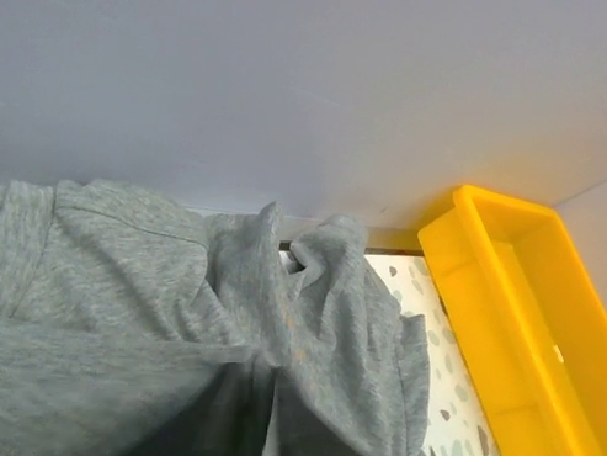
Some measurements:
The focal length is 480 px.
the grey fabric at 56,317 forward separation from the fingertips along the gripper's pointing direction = 0.041m
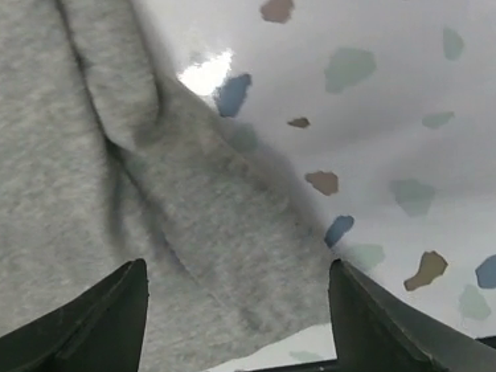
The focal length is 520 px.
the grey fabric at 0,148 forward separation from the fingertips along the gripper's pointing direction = 0.041m
